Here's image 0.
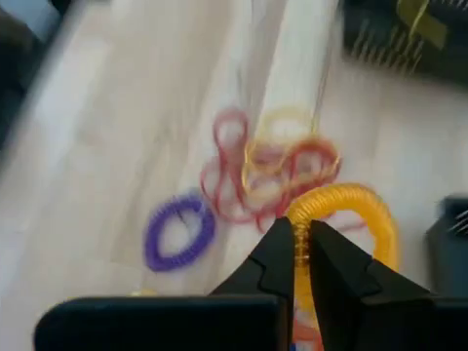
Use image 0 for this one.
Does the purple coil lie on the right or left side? left
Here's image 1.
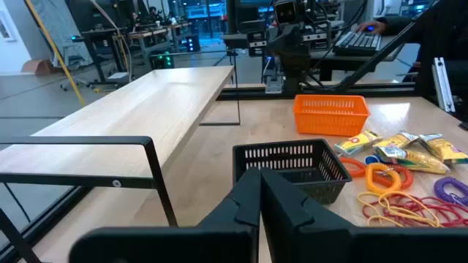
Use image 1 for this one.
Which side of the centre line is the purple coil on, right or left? right
